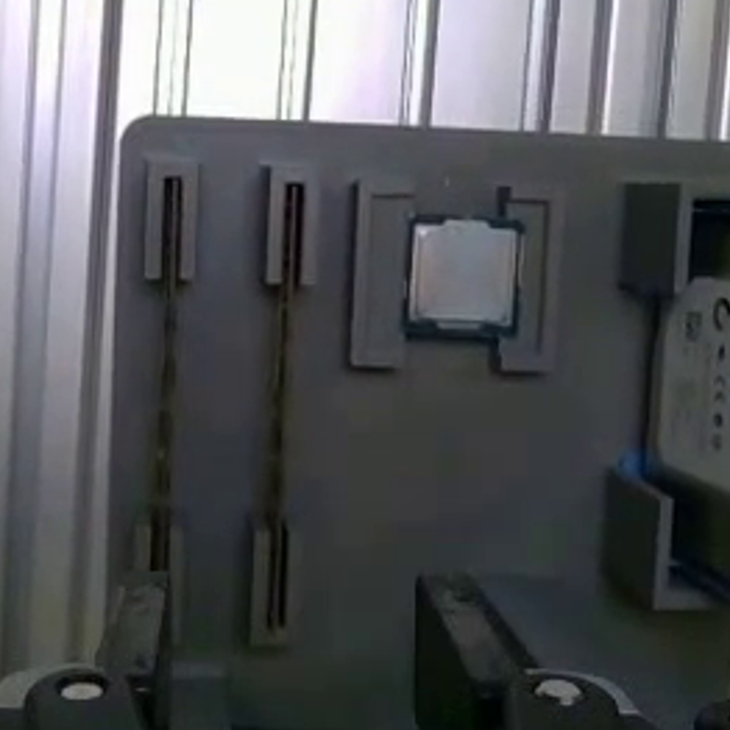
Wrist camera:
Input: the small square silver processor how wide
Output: 0.033m.
